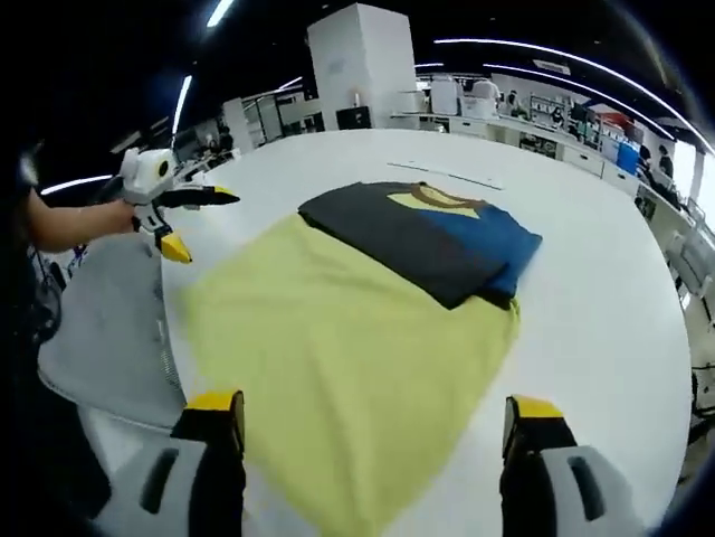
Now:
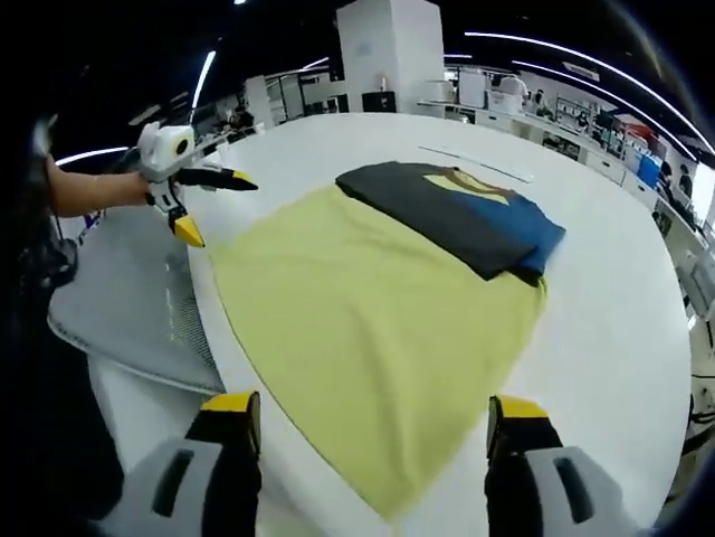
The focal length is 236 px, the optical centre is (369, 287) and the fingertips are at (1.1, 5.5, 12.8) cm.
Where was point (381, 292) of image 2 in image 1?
[337, 333]
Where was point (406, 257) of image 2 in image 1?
[364, 291]
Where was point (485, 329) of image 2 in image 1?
[447, 366]
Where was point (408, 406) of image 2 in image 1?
[362, 459]
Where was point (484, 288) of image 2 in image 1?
[448, 318]
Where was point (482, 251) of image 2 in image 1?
[446, 276]
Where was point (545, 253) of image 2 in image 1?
[518, 269]
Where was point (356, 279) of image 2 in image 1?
[313, 319]
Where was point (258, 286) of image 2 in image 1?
[223, 331]
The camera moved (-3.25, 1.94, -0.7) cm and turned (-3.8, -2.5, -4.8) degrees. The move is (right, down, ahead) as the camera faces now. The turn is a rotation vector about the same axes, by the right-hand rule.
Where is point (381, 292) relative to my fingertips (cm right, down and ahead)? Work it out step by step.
In image 1: (337, 333)
Lens distortion: small
Without the rotation = (337, 333) rotated by (3.8, 2.5, 4.8) degrees = (345, 314)
Disparity in x = 345 - 381 = -36 px
Pixels from centre = 345 - 369 = -24 px
Depth = (focal length · move right - pixels from centre · move ahead) / disparity = (236 · (-3.25) - (-24) · (-0.7)) / (-36) = (-767 - 16.8) / (-36) = -783.8 / (-36) = 21.8 cm
Right of the camera = (x - centre x) · depth / focal length = (381 - 369) · 21.8 / 236 = 1.1 cm
Down from the camera = (y - centre y) · depth / focal length = (292 - 287) · 21.8 / 236 = 0.5 cm
Offset = (right, down, depth) - fingertips = (1.1, 0.5, 21.8) - (1.1, 5.5, 12.8) = (0.0, -5.0, 9.0) cm
Between the fingers? no
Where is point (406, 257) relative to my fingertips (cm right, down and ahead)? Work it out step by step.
In image 1: (364, 291)
Lens distortion: small
Without the rotation = (364, 291) rotated by (3.8, 2.5, 4.8) degrees = (375, 275)
Disparity in x = 375 - 406 = -31 px
Pixels from centre = 375 - 369 = 6 px
Depth = (focal length · move right - pixels from centre · move ahead) / disparity = (236 · (-3.25) - 6 · (-0.7)) / (-31) = (-767 - (-4.2)) / (-31) = -762.8 / (-31) = 24.6 cm
Right of the camera = (x - centre x) · depth / focal length = (406 - 369) · 24.6 / 236 = 3.9 cm
Down from the camera = (y - centre y) · depth / focal length = (257 - 287) · 24.6 / 236 = -3.1 cm
Offset = (right, down, depth) - fingertips = (3.9, -3.1, 24.6) - (1.1, 5.5, 12.8) = (2.8, -8.6, 11.8) cm
Between the fingers? no
